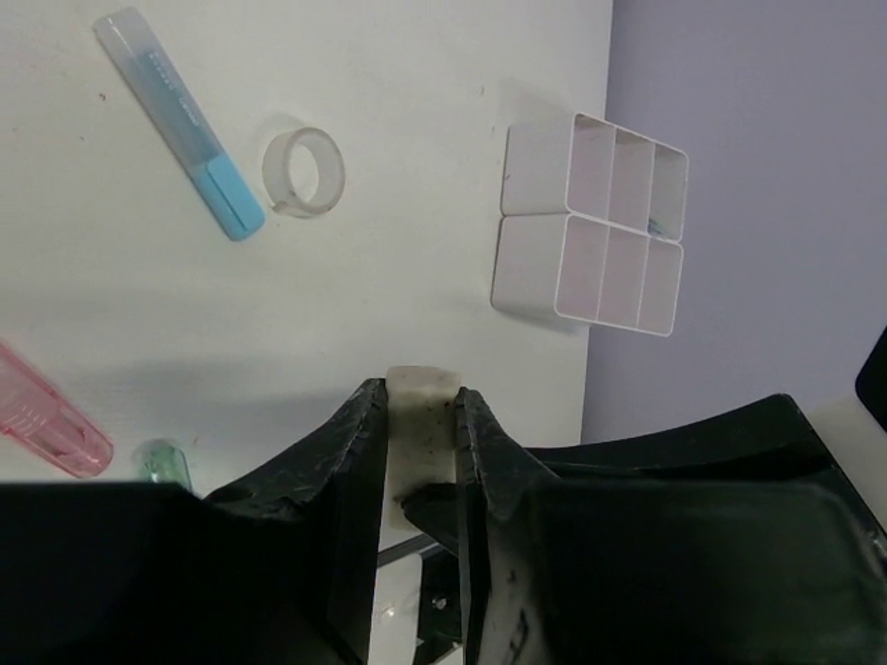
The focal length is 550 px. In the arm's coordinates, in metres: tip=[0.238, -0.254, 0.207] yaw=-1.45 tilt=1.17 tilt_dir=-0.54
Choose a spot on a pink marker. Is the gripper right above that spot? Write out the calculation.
Pink marker: at (38, 416)
Going straight down, the gripper lands at: (421, 398)
Offset right in the picture ≈ -0.030 m
Offset up in the picture ≈ -0.024 m
Picture right, in the arm's axes = (cos(yaw), sin(yaw)) = (cos(-1.45), sin(-1.45)) = (0.121, -0.993)
Picture up, in the arm's axes = (-sin(yaw), cos(yaw)) = (0.993, 0.121)
Move = offset right × picture right + offset up × picture up = -0.030 × (0.121, -0.993) + (-0.024) × (0.993, 0.121) = (-0.027, 0.027) m
Goal = tip + move = (0.238, -0.254) + (-0.027, 0.027) = (0.211, -0.227) m
Distance to move = √((-0.027)² + 0.027²) = 0.038 m
Lined up (within 0.02 m)? 0.038 ≥ 0.02, so no
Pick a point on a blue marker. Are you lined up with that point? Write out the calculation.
Blue marker: at (125, 33)
Going straight down, the gripper lands at: (421, 398)
Offset right in the picture ≈ 0.009 m, after correcting for the viewing angle (in raw pixels, the point is left of the landing spot)
Offset up in the picture ≈ 0.150 m
Picture right, in the arm's axes = (cos(yaw), sin(yaw)) = (cos(-1.45), sin(-1.45)) = (0.121, -0.993)
Picture up, in the arm's axes = (-sin(yaw), cos(yaw)) = (0.993, 0.121)
Move = offset right × picture right + offset up × picture up = 0.009 × (0.121, -0.993) + 0.150 × (0.993, 0.121) = (0.150, 0.009) m
Goal = tip + move = (0.238, -0.254) + (0.150, 0.009) = (0.388, -0.245) m
Distance to move = √(0.150² + 0.009²) = 0.150 m
Lined up (within 0.02 m)? 0.150 ≥ 0.02, so no
